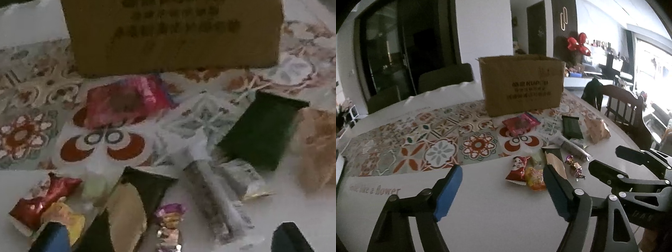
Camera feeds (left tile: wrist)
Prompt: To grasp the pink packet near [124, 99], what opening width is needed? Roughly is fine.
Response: Around 45 mm.

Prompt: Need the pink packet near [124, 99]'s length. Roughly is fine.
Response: Around 80 mm.

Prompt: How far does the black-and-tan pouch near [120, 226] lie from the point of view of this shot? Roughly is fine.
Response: Around 205 mm.

